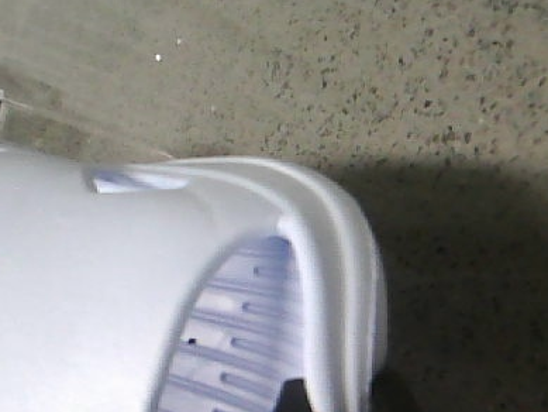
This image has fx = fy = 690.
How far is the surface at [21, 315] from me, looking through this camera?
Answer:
Estimated at 135 millimeters.
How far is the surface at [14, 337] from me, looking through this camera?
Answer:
Estimated at 133 millimeters.
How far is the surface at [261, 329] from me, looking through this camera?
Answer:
Estimated at 149 millimeters.
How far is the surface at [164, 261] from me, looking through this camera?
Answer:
Estimated at 130 millimeters.
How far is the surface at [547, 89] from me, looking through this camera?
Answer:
Estimated at 185 millimeters.
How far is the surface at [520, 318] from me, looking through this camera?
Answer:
Estimated at 169 millimeters.
